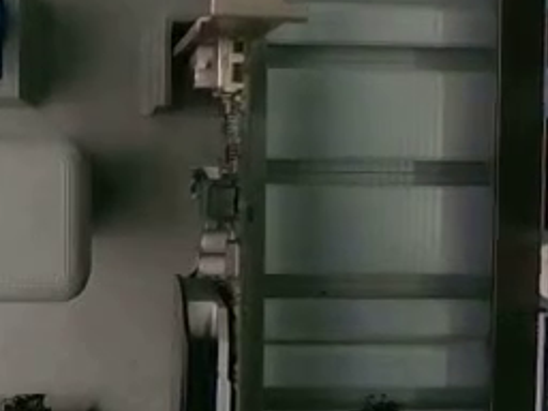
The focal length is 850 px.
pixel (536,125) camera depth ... 29.0 cm
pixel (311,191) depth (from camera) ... 29.6 cm
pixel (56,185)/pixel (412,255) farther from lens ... pixel (412,255)
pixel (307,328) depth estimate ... 29.8 cm
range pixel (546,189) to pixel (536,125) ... 2.1 cm
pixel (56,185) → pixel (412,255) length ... 18.3 cm
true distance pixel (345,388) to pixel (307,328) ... 2.5 cm
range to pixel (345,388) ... 30.2 cm
